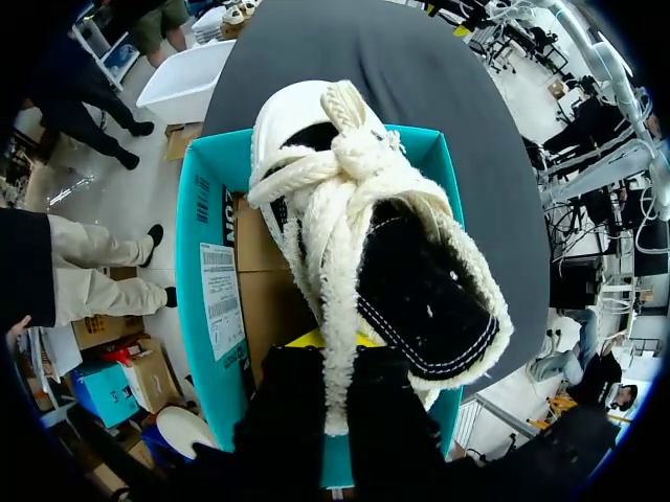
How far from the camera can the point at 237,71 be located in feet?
1.039

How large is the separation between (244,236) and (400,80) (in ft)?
1.362

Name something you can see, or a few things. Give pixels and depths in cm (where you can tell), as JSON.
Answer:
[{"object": "shoebox", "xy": [209, 314], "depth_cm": 17.1}, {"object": "shoe", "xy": [420, 282]}]

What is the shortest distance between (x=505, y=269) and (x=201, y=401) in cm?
47.1

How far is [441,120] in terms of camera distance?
337mm

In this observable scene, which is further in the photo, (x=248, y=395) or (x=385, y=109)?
(x=385, y=109)

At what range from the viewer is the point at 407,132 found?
164 millimetres

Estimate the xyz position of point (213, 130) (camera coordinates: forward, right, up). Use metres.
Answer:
(0.302, -0.216, 0.203)

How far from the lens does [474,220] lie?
323 millimetres

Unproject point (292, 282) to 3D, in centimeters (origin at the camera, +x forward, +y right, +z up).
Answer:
(28.5, -5.9, -4.7)

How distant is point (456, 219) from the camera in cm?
16.5

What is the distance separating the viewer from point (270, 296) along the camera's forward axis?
28.0 centimetres

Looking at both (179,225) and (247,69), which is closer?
(179,225)

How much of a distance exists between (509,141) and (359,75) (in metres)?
0.367

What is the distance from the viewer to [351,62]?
0.336m

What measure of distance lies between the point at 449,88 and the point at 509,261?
1.279ft

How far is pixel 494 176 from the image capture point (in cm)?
33.7
